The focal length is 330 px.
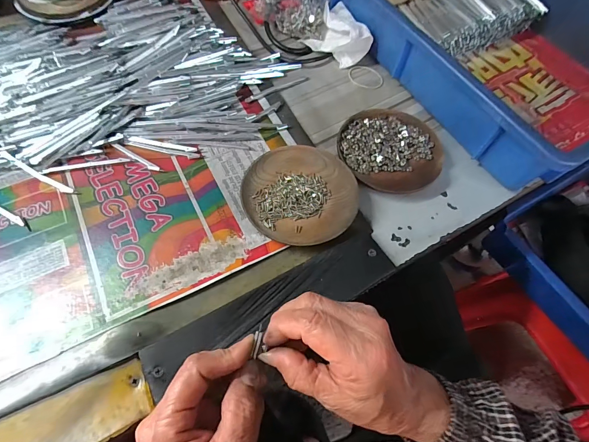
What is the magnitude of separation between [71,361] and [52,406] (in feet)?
0.105

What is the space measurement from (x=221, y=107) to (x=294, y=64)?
0.417 ft

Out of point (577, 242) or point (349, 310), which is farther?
point (577, 242)

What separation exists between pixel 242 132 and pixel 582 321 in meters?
0.475

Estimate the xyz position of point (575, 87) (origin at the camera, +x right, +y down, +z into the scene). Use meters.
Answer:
(0.391, -0.186, 0.462)

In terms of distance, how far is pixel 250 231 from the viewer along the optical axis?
0.322 meters

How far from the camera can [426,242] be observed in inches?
13.13

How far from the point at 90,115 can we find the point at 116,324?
228 millimetres

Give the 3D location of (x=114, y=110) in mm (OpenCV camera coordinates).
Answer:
(-201, -123, 361)

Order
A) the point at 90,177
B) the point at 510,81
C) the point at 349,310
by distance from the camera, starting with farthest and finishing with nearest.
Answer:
the point at 510,81 > the point at 90,177 > the point at 349,310

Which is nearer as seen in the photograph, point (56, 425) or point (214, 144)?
point (56, 425)

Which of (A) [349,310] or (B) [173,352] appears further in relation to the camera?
(B) [173,352]

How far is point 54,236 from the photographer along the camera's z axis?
1.004 feet

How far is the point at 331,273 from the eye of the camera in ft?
0.987

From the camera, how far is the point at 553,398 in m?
0.847

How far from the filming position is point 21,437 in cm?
23.1

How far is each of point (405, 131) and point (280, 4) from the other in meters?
0.262

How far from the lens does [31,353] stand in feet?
0.834

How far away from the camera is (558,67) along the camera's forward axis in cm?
47.6

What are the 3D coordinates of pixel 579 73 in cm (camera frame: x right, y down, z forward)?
(40.3, -20.9, 47.0)

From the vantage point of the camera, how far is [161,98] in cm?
37.2

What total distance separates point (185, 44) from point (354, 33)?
8.14 inches

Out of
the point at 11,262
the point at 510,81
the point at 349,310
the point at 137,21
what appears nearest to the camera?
the point at 349,310
